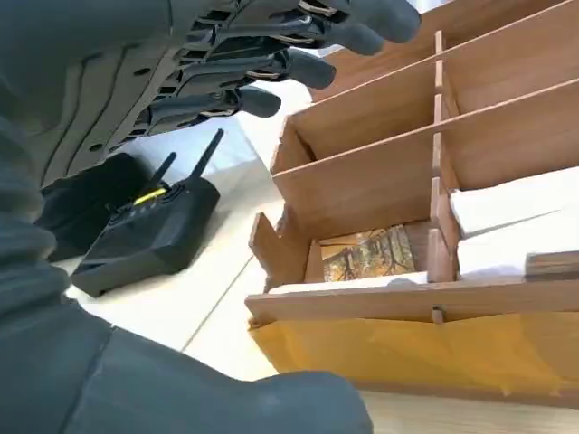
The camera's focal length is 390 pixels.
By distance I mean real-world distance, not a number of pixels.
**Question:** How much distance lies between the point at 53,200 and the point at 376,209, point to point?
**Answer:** 62.3 cm

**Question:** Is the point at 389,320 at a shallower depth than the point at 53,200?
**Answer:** yes

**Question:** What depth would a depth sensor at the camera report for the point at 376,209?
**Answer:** 21.6 cm

